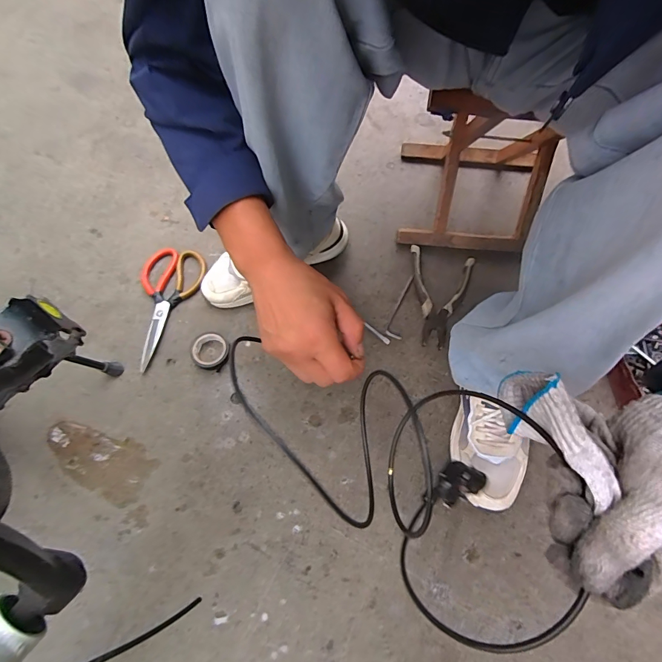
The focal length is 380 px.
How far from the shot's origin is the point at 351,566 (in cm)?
51.5

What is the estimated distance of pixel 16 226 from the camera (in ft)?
2.418

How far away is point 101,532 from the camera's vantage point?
529 millimetres

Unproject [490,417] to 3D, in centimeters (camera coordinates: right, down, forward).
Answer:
(21.2, 11.5, 50.3)

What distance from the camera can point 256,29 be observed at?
0.822 feet

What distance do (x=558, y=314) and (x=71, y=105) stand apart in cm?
107.1

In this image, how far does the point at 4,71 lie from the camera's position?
89.6 cm

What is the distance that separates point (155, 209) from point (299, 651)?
2.585 ft

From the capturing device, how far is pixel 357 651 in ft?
1.565

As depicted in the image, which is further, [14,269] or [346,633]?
[14,269]

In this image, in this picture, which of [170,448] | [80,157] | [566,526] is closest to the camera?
[566,526]

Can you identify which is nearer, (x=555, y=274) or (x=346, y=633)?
(x=555, y=274)

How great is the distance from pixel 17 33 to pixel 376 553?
1403 millimetres

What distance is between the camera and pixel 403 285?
0.687m

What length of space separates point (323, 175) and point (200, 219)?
5.31 inches

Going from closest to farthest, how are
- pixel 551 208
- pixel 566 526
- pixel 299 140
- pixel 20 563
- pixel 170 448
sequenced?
pixel 20 563, pixel 566 526, pixel 551 208, pixel 299 140, pixel 170 448

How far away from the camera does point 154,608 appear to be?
0.498 m

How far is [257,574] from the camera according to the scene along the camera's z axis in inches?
20.10

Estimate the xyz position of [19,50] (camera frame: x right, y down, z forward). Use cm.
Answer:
(-75.5, -67.9, 91.8)

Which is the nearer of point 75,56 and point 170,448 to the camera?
point 170,448

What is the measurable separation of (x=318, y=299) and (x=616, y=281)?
230 mm

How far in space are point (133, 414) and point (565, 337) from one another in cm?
58.5

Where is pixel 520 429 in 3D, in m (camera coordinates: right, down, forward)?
(0.155, 0.081, 0.311)
